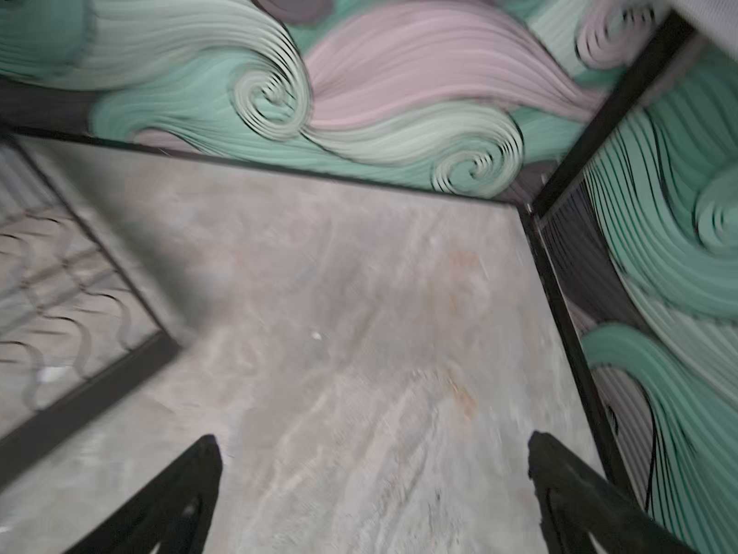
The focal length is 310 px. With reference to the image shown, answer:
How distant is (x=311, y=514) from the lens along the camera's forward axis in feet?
0.92

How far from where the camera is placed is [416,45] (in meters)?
0.40

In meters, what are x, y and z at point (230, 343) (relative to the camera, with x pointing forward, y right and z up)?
(0.345, -0.153, -0.069)

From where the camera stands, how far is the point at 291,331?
0.37m

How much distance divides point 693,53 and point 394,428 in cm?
49.9

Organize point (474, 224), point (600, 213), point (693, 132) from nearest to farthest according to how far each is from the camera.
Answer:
point (693, 132)
point (600, 213)
point (474, 224)

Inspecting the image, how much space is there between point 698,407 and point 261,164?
2.041 ft

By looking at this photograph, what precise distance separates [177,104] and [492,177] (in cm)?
51.5

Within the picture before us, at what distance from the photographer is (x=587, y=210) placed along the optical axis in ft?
1.48

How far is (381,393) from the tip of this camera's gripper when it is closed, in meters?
0.26

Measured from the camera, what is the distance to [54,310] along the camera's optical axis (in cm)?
31.2

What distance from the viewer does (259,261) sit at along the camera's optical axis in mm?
412

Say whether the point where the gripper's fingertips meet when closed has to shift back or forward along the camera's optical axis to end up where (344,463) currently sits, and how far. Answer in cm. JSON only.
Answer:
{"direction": "forward", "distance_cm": 21.0}

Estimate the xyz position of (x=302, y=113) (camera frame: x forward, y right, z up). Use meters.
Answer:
(0.471, -0.101, 0.232)

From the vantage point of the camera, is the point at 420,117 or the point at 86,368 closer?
the point at 86,368

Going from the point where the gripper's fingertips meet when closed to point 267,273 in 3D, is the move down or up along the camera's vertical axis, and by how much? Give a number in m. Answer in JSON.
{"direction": "up", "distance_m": 0.054}

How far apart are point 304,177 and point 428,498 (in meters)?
0.45

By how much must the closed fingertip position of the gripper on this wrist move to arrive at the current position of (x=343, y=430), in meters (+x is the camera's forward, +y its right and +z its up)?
(0.226, -0.027, -0.097)

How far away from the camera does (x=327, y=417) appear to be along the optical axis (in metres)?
0.33

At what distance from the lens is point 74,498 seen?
9.95 inches

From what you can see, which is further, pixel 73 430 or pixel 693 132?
pixel 693 132

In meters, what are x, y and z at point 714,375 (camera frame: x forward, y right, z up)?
(0.291, 0.323, -0.086)

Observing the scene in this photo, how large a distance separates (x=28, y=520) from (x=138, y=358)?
0.12 m

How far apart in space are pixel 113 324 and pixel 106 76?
0.35 meters

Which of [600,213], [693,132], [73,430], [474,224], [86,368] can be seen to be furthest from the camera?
[474,224]

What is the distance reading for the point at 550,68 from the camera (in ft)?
1.34
